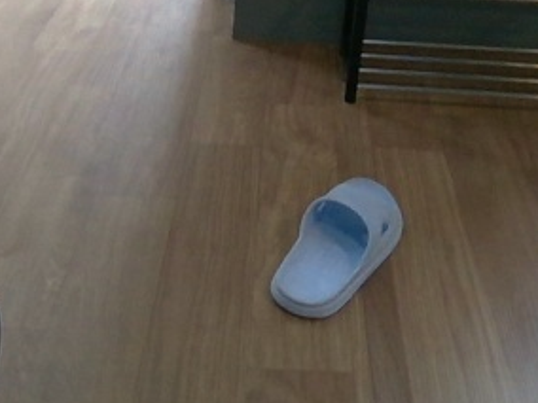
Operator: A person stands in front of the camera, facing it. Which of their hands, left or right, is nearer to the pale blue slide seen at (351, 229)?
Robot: left
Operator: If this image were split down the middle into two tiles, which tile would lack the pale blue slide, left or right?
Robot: left
